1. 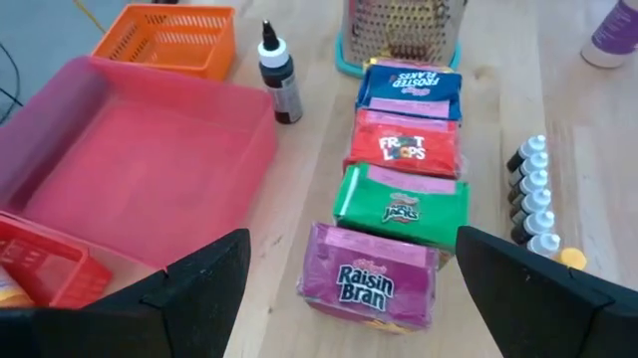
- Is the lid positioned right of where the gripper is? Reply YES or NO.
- YES
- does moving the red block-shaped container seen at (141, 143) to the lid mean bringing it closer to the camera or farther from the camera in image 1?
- Closer
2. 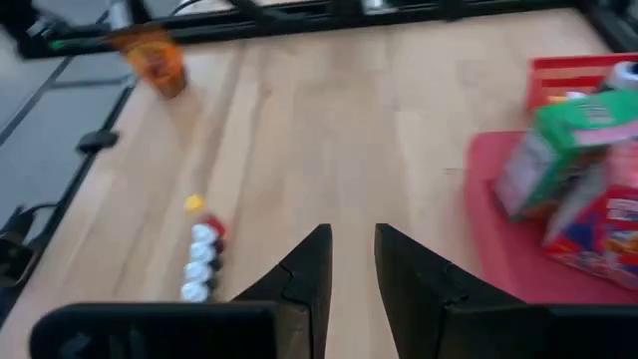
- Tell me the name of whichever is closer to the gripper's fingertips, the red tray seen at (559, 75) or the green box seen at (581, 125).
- The green box
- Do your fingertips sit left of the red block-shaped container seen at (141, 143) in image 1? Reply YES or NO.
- NO
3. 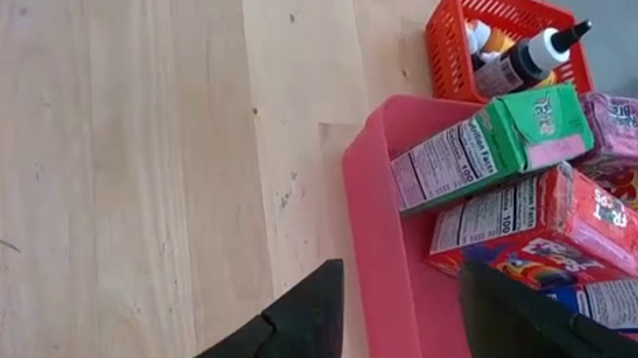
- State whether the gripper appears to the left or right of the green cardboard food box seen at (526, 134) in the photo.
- Left
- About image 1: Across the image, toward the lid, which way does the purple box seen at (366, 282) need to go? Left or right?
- Right
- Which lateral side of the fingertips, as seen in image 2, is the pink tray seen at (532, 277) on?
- Right
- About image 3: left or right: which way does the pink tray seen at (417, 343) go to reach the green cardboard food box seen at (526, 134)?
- Right
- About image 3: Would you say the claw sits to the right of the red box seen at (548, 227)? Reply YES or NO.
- NO
